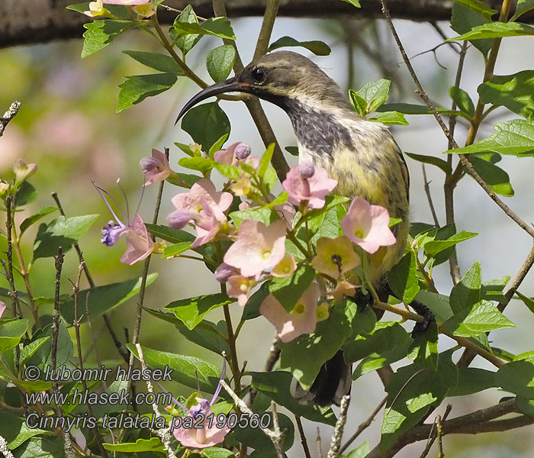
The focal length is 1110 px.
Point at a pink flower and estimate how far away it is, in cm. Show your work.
Location: (191, 420)
Edge pixels: (188, 448), (223, 361)
Apparent span = √((223 − 188)² + (448 − 361)²) = 94 px
Physical span ≈ 2.3 cm
Depth = focal length × physical span / apparent span = 1110 × 2.3 / 94 = 27.2 cm
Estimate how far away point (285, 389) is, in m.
0.30
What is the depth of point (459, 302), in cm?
28.5
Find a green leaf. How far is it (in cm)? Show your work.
Location: (414, 396)
Edge pixels: (380, 449), (450, 353)
Apparent span = √((450 − 380)² + (449 − 353)²) = 119 px
Physical span ≈ 3.1 cm
Depth = focal length × physical span / apparent span = 1110 × 3.1 / 119 = 28.9 cm
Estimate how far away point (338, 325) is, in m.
0.26
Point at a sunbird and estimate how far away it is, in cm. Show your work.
Location: (344, 164)
Edge pixels: (298, 54), (347, 390)
Apparent span = √((347 − 298)² + (390 − 54)²) = 340 px
Physical span ≈ 10.6 cm
Depth = focal length × physical span / apparent span = 1110 × 10.6 / 340 = 34.6 cm
